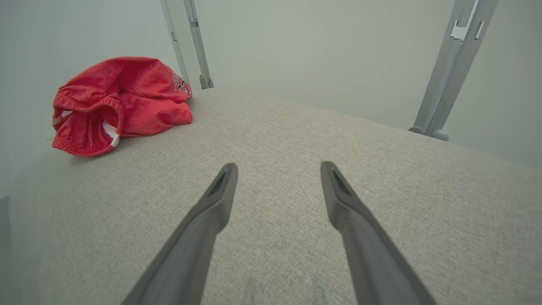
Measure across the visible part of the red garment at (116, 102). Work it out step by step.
Actual size ~ 12.1 cm
Edge pixels: (102, 62), (128, 136)
Size in pixels = sqrt((128 - 102)**2 + (136 - 62)**2) = 78 px
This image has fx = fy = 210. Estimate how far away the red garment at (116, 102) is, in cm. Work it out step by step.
Depth = focal length * actual size / size in pixels = 210 * 12.1 / 78 = 32.6 cm
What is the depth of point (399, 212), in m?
0.198
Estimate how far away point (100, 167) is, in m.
0.306
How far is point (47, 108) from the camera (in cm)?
68.3
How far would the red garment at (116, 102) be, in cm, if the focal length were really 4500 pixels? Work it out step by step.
Depth = focal length * actual size / size in pixels = 4500 * 12.1 / 78 = 698.1 cm
